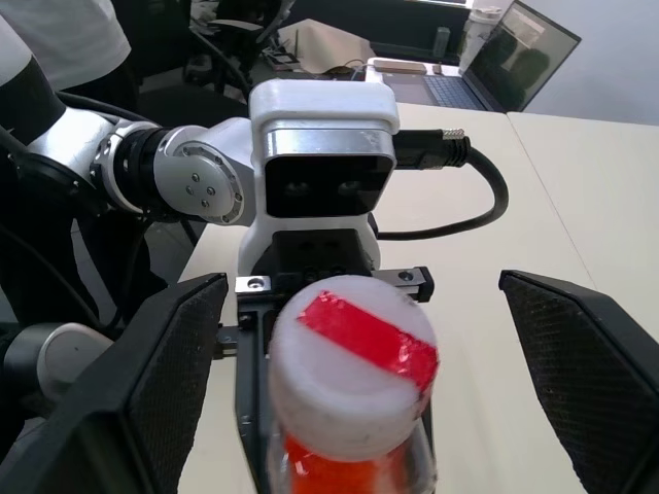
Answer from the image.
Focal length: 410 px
Question: To get to the white cap located at (348,409), does the red label strip located at (355,329) need to travel up or down in the frame?
Answer: Down

Question: For the bottle located at (355,359) to reach the location of the white cap located at (348,409), what distances along the camera's left/right, up/down and forward/back are needed? Report lengths in cm.
Answer: 0.2 centimetres left; 0.9 centimetres down; 0.6 centimetres back

